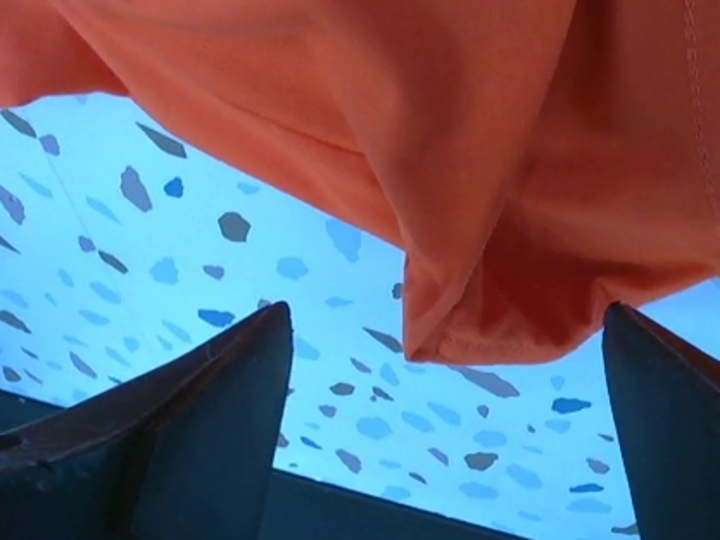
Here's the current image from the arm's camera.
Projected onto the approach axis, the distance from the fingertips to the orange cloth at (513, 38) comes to 0.04 m.
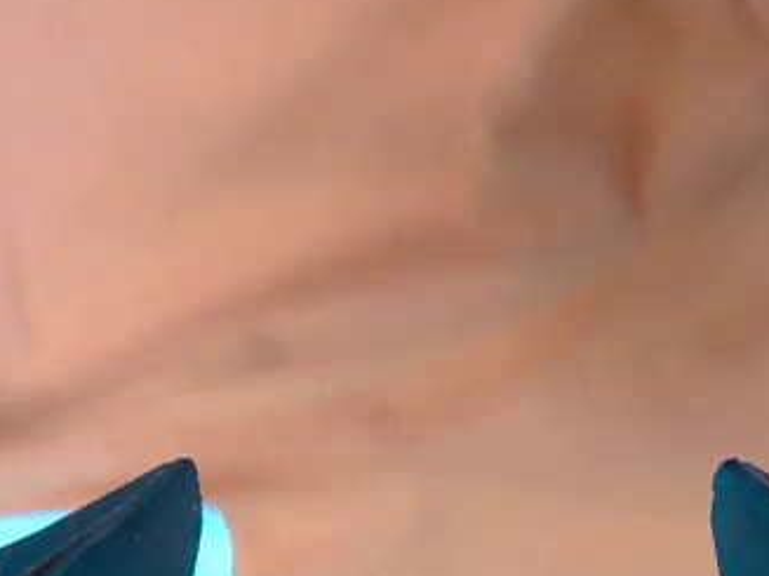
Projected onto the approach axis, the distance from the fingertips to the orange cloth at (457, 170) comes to 0.09 m.
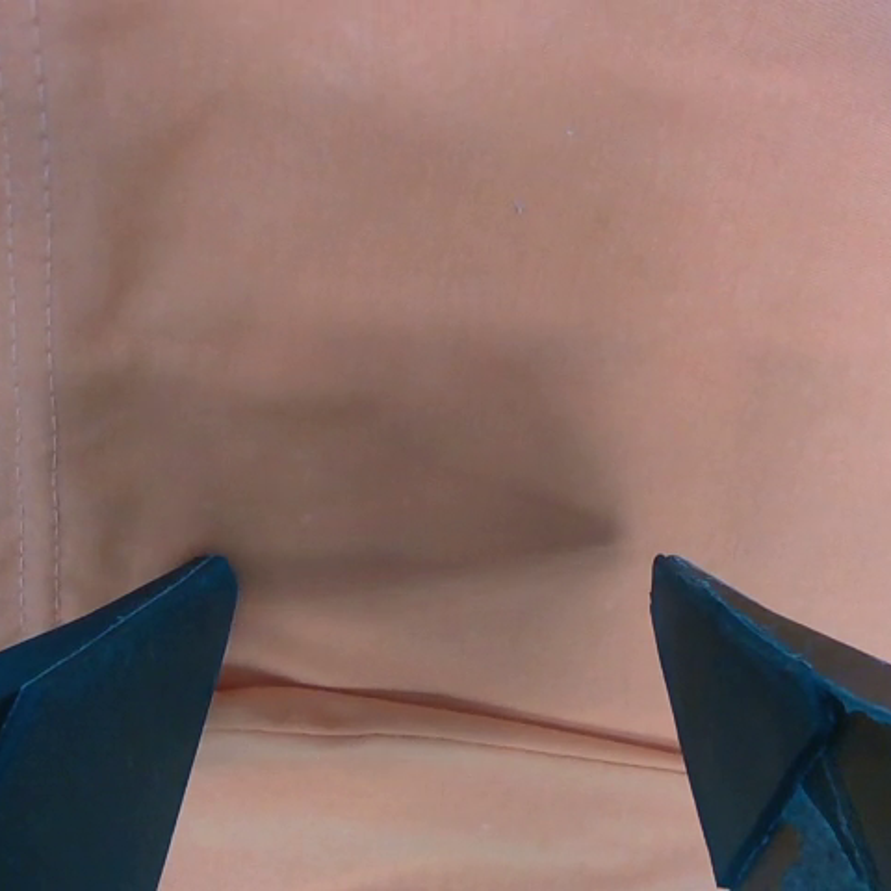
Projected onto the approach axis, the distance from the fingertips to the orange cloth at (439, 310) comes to 0.03 m.
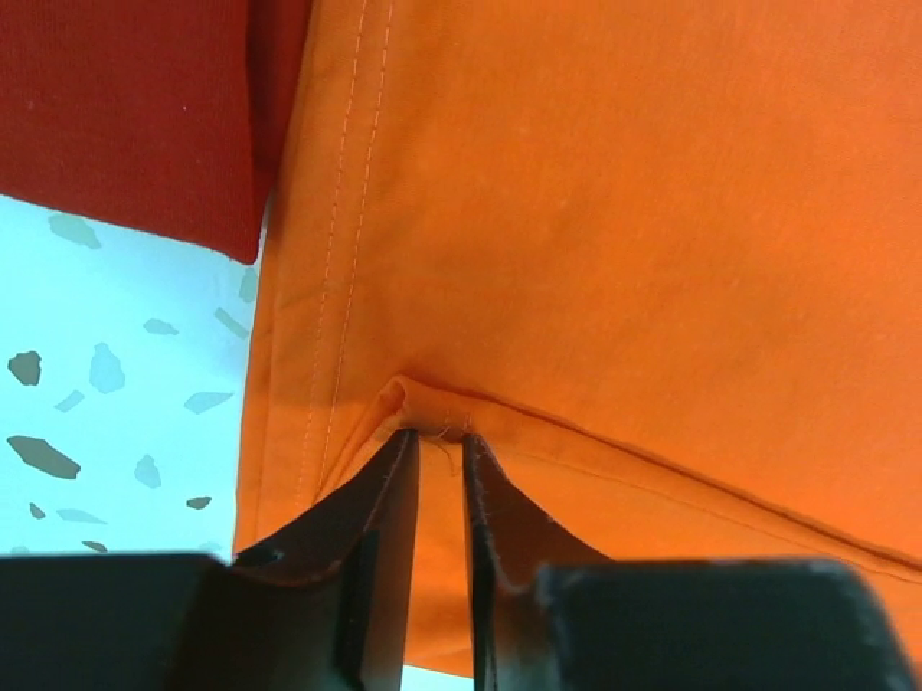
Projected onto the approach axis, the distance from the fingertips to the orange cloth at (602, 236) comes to 0.03 m.
